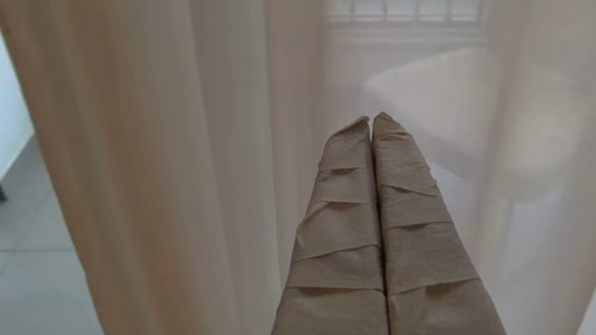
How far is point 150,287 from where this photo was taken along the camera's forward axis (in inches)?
15.58

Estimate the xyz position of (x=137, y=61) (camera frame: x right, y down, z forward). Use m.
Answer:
(-0.087, -0.057, 0.310)

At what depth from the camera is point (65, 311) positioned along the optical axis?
1452 mm

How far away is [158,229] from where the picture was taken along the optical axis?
1.224ft

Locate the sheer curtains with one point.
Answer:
(182,134)

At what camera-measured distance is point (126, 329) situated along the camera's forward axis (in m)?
0.417

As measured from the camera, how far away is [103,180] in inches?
13.17

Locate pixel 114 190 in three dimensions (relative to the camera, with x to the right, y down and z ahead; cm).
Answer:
(-10.9, 1.4, 34.1)

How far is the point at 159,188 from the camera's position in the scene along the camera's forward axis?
14.10 inches

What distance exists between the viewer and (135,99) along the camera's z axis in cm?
32.0

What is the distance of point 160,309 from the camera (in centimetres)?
41.2
